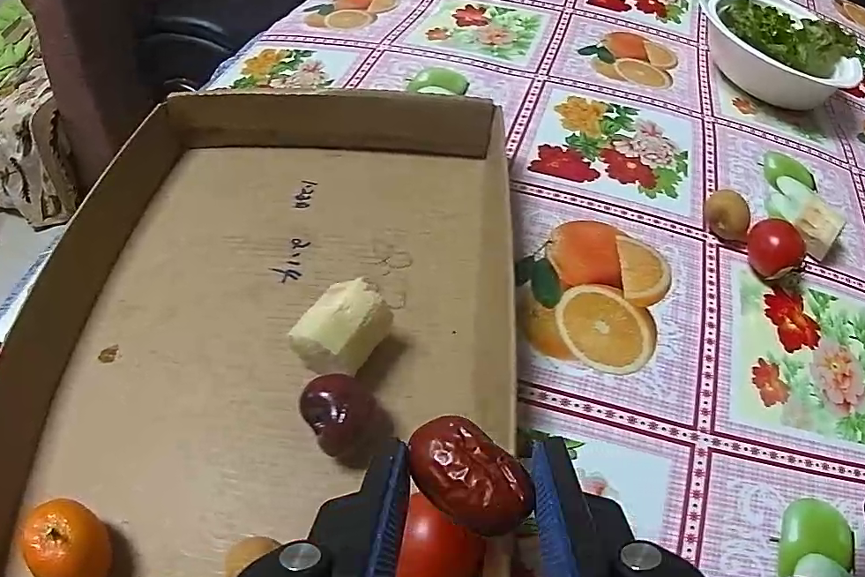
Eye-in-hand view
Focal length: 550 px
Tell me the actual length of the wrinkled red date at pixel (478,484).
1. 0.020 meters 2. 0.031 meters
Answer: 2. 0.031 meters
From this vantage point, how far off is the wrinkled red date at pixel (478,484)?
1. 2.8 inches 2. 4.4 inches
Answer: 2. 4.4 inches
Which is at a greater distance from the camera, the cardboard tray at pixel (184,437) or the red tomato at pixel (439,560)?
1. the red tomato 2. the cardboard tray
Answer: 2. the cardboard tray
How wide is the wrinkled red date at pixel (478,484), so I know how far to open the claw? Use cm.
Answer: 1.9 centimeters
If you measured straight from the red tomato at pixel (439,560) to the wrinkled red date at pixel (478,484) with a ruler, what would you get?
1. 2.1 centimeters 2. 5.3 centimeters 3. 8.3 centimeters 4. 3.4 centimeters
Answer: 2. 5.3 centimeters
